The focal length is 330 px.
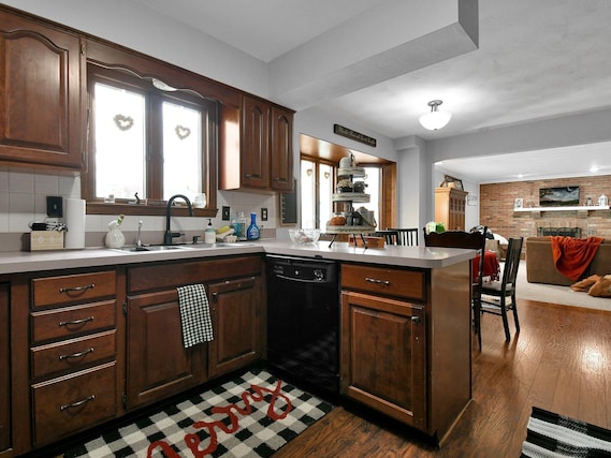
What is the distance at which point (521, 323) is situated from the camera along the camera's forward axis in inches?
141

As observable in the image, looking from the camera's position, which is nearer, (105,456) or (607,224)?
(105,456)

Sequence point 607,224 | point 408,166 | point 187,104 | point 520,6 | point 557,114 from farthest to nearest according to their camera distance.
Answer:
point 607,224
point 408,166
point 557,114
point 187,104
point 520,6

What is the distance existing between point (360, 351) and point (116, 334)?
1292mm

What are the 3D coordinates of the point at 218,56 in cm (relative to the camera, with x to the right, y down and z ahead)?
(-71, -141, 268)

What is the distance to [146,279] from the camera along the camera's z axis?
1821mm

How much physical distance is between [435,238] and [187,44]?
2.63 meters

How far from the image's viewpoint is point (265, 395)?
205cm

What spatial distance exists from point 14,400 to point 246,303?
122 cm

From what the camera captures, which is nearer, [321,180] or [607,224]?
[321,180]

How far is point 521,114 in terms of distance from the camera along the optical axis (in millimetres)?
4308

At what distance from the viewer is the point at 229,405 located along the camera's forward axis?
6.35 feet

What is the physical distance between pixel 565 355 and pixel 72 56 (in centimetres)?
413

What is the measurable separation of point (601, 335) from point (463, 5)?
131 inches

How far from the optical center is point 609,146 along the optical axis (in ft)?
19.6

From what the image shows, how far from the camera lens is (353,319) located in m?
1.83

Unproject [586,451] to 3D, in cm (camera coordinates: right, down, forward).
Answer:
(77, 61, 88)

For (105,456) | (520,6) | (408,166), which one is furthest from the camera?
(408,166)

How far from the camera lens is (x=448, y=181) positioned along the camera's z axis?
8420 mm

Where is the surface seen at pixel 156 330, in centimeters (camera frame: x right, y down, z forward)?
(-84, 57, 186)

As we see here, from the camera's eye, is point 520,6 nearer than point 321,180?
Yes

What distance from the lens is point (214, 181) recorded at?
2.95 meters

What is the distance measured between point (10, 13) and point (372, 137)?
412cm
